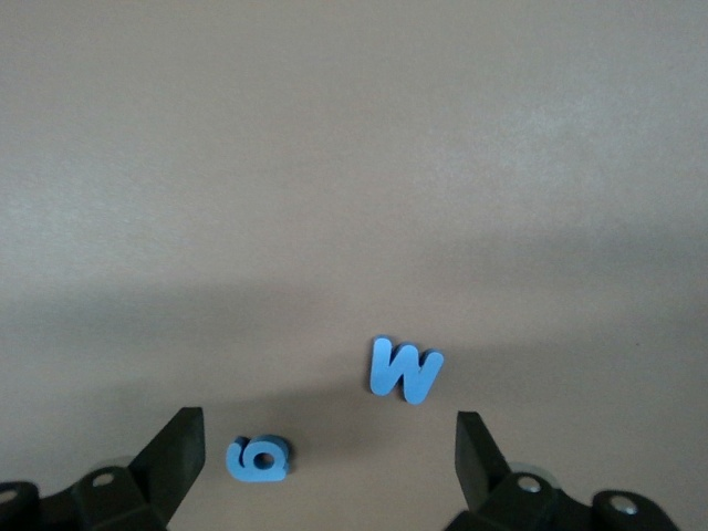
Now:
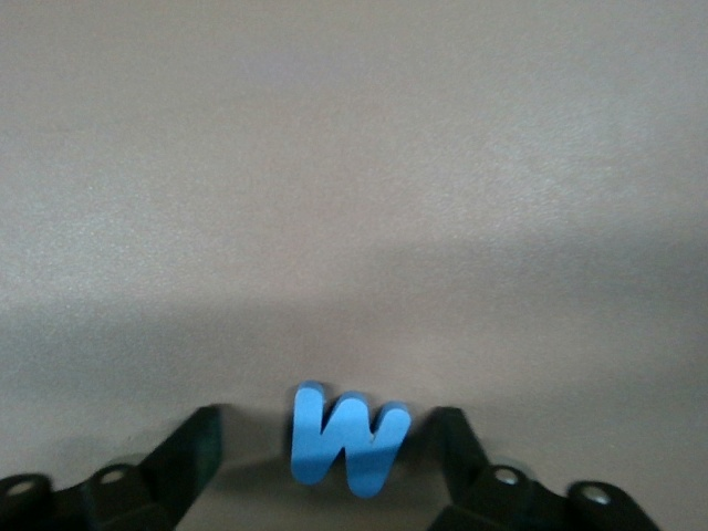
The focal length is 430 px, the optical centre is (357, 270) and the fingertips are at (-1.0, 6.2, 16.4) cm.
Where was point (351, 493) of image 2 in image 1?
[406, 402]
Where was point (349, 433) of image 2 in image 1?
[406, 366]
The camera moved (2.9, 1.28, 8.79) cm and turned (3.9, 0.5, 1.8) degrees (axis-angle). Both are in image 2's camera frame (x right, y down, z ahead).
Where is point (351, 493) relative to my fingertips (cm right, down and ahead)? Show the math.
Same point in image 1: (406, 402)
Lens distortion: small
With the camera's turn undone = (406, 402) rotated by (-3.9, -0.5, -1.8) degrees = (408, 433)
Shift in y = 433 − 493 = -60 px
Pixels from centre = 433 − 270 = 163 px
Depth = (focal length × move down − pixels from centre × move ahead) / shift = (430 × 1.28 − 163 × 8.79) / (-60) = (550.4 − 1432.77) / (-60) = -882.37 / (-60) = 14.7 cm
Right of the camera = (x − centre x) × depth / focal length = (351 − 357) × 14.7 / 430 = -0.2 cm
Down from the camera = (y − centre y) × depth / focal length = (493 − 270) × 14.7 / 430 = 7.6 cm
From the fingertips = (right, down, depth) − fingertips = (-0.2, 7.6, 14.7) − (-1.0, 6.2, 16.4) = (0.8, 1.4, -1.7) cm
Between the fingers? maybe
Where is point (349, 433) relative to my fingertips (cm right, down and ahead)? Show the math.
Same point in image 1: (406, 366)
Lens distortion: small
With the camera's turn undone = (406, 366) rotated by (-3.9, -0.5, -1.8) degrees = (407, 396)
Shift in x = 407 − 349 = 58 px
Pixels from centre = 407 − 357 = 50 px
Depth = (focal length × move right − pixels from centre × move ahead) / shift = (430 × 2.9 − 50 × 8.79) / 58 = (1247 − 439.5) / 58 = 807.5 / 58 = 13.9 cm
Right of the camera = (x − centre x) × depth / focal length = (349 − 357) × 13.9 / 430 = -0.3 cm
Down from the camera = (y − centre y) × depth / focal length = (433 − 270) × 13.9 / 430 = 5.3 cm
From the fingertips = (right, down, depth) − fingertips = (-0.3, 5.3, 13.9) − (-1.0, 6.2, 16.4) = (0.7, -0.9, -2.5) cm
Between the fingers? maybe
